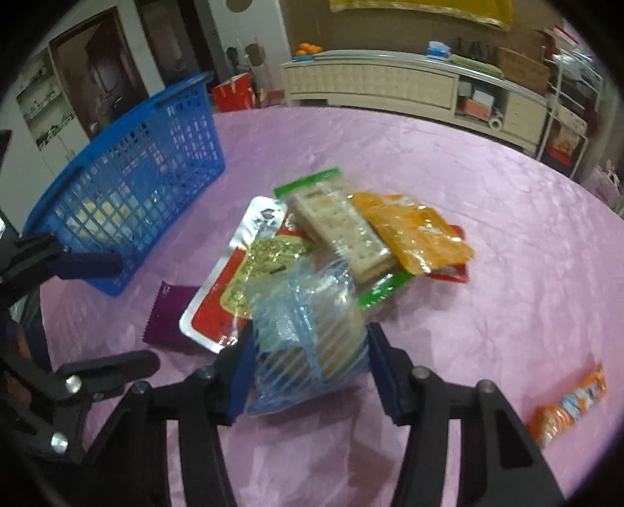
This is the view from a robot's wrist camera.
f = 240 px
The estimated depth of the surface at (287, 355) from the camera is 95 mm.
The estimated depth of the surface at (419, 309) from the camera is 140 mm.
The estimated depth of the surface at (321, 291) from the camera is 107 mm.
The estimated depth of the surface at (151, 216) from the camera is 193 mm.
